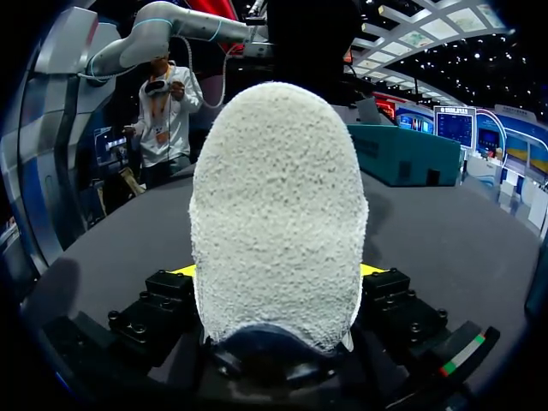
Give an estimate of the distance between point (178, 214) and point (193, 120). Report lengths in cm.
266.9 cm or so.

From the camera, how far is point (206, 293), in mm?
Looks like 53 mm.

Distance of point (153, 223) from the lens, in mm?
Roughly 233 mm.

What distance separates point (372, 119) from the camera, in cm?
Roughly 73.5 cm from the viewpoint.

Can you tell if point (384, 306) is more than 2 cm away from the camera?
Yes.

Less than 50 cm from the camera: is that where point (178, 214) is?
Yes.

